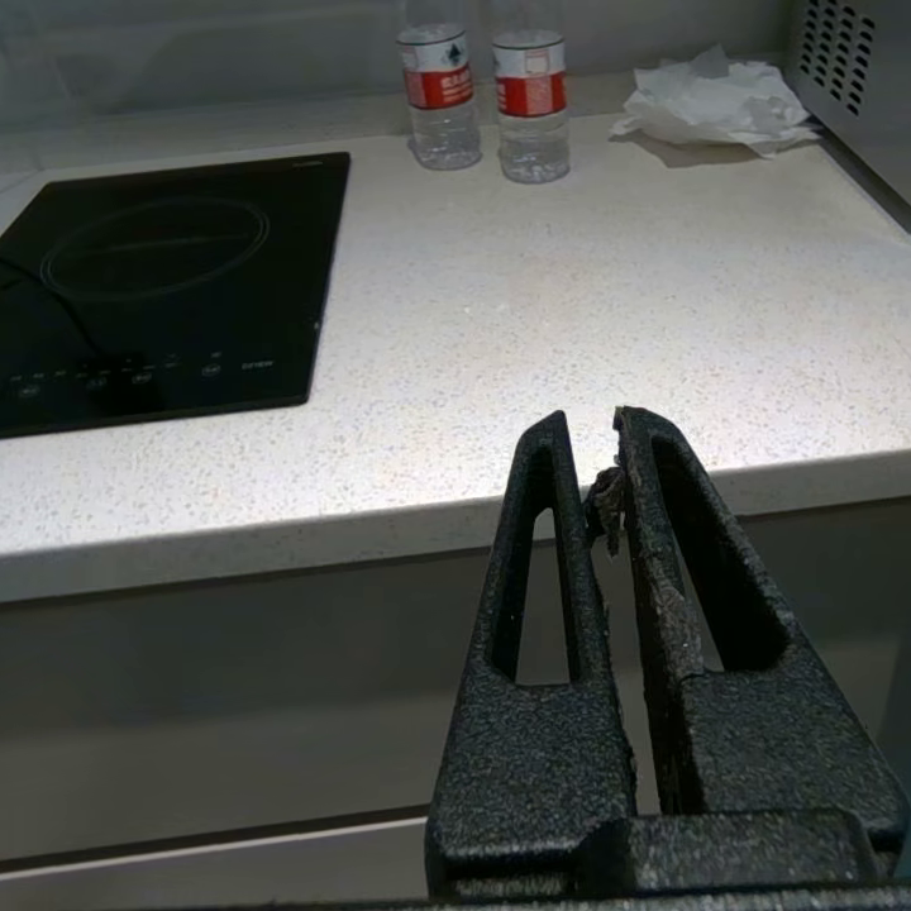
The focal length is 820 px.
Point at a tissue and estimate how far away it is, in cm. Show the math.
Pixel: (712, 99)
Edge pixels: (638, 87), (805, 111)
Size in the image = √((805 - 638)² + (111 - 87)²) = 169 px
Real size ≈ 17.3 cm
Depth = focal length · real size / size in the image = 820 · 17.3 / 169 = 83.9 cm
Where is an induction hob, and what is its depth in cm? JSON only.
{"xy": [133, 314], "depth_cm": 62.5}
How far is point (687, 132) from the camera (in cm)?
80.4
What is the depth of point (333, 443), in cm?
50.4
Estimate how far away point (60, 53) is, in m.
0.832
